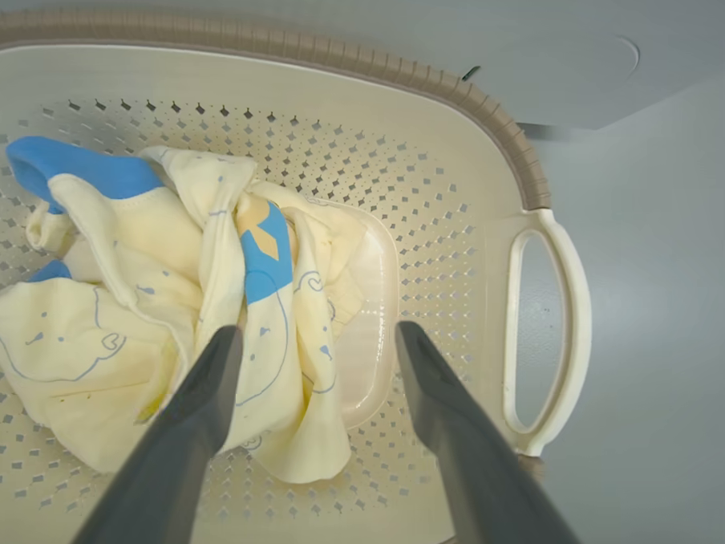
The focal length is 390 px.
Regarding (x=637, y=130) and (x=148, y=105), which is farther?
(x=637, y=130)

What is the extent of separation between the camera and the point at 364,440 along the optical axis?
0.837 ft

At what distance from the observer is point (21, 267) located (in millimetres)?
181

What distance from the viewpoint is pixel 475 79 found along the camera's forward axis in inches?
9.76

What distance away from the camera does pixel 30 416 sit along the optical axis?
18.7 cm

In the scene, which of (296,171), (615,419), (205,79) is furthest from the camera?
(615,419)

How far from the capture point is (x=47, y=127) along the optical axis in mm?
154

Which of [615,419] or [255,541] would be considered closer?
[255,541]

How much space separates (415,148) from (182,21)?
0.121m

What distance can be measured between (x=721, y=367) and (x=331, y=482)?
388 mm

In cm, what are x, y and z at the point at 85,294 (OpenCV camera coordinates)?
(-13.9, 1.2, 18.0)

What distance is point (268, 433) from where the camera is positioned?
227 mm

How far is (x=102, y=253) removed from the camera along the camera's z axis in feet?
0.509

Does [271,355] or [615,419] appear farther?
[615,419]

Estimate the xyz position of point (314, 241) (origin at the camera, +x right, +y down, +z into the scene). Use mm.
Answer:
(-31, -19, 247)

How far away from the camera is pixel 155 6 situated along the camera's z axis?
14.6cm

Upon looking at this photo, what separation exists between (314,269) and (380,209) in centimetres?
7.7

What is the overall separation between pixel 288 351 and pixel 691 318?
0.383m

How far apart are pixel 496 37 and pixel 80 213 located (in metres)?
0.216

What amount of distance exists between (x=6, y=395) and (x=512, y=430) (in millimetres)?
248

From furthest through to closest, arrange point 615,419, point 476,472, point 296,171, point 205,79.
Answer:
point 615,419 → point 296,171 → point 205,79 → point 476,472

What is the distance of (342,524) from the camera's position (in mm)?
189

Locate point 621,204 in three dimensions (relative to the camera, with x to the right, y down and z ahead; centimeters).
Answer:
(22.6, -6.0, 37.1)
